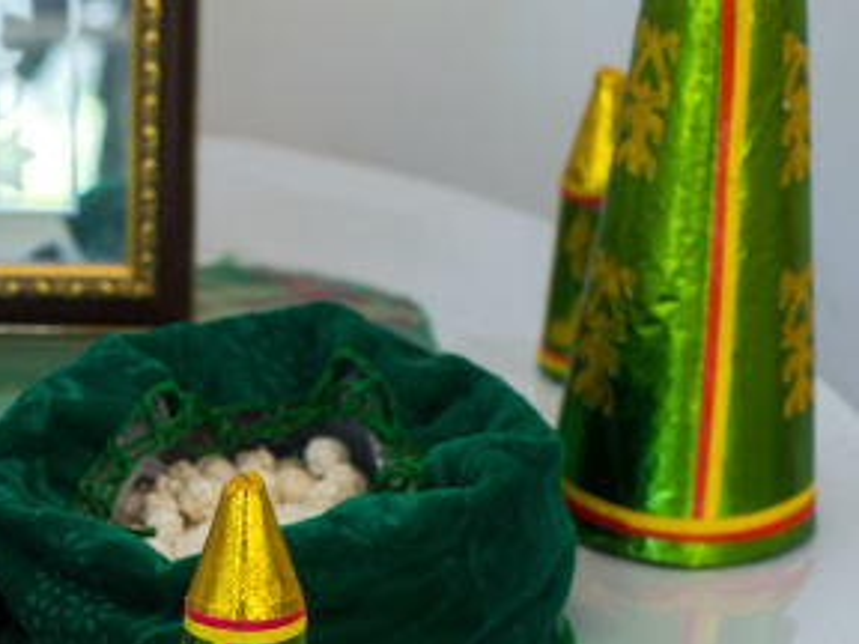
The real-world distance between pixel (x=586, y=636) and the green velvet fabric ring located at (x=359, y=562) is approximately 0.2 m.
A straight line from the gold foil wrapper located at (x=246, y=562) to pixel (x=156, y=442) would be 0.3 m long.
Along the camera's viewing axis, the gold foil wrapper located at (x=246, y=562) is 1.3 m out.
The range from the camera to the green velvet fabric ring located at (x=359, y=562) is 1.5 m.
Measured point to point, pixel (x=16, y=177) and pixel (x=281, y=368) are 0.4 m apart.
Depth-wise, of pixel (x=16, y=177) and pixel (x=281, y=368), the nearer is pixel (x=281, y=368).
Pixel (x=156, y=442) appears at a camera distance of 1.6 m.
